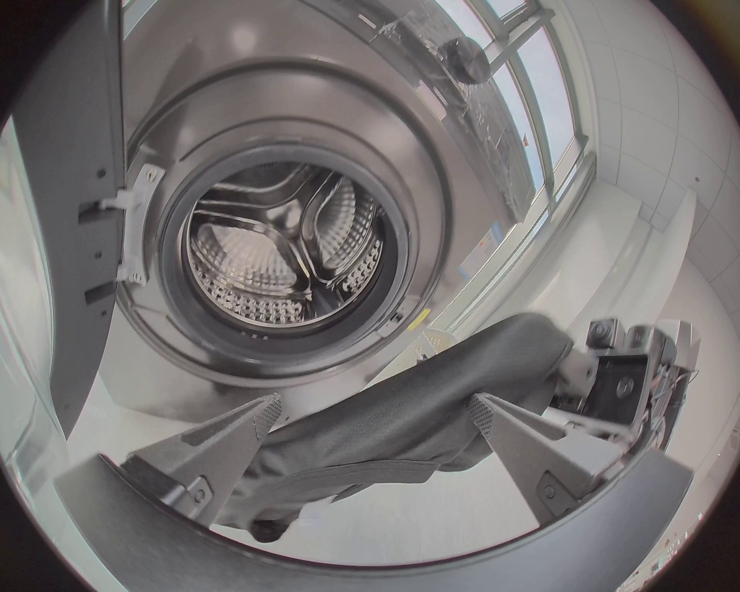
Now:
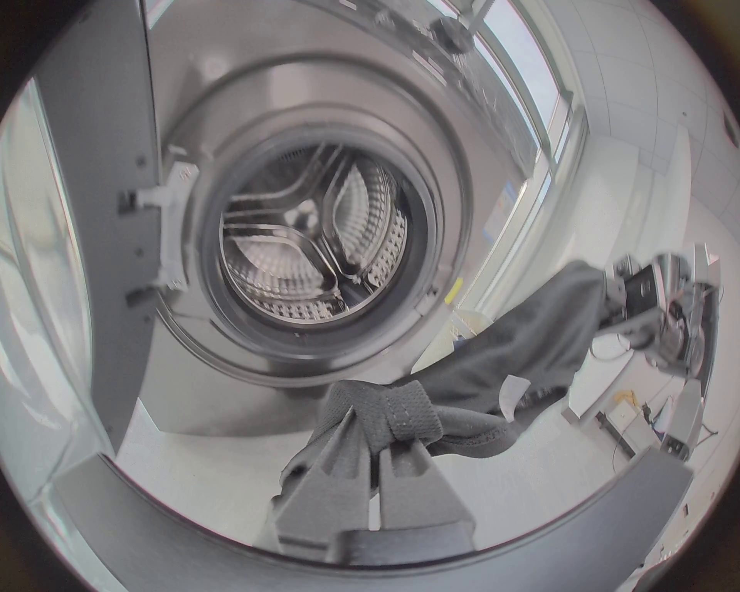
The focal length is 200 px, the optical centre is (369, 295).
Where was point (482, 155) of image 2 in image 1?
[471, 194]
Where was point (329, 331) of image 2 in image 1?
[286, 337]
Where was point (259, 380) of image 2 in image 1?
[209, 374]
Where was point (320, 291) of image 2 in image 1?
[292, 291]
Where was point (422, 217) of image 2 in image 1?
[394, 247]
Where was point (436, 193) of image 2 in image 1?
[413, 225]
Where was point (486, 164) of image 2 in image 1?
[475, 203]
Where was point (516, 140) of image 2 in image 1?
[513, 182]
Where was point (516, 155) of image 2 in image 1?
[510, 197]
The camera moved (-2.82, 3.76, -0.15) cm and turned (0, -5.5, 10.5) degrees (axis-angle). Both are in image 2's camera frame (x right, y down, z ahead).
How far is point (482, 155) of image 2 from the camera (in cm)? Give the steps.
Match in image 1: (471, 194)
Lens distortion: too large to triangulate
Depth by eye ≈ 23.8 cm
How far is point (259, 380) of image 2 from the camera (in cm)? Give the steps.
Match in image 1: (209, 374)
Lens distortion: too large to triangulate
Depth by eye ≈ 29.3 cm
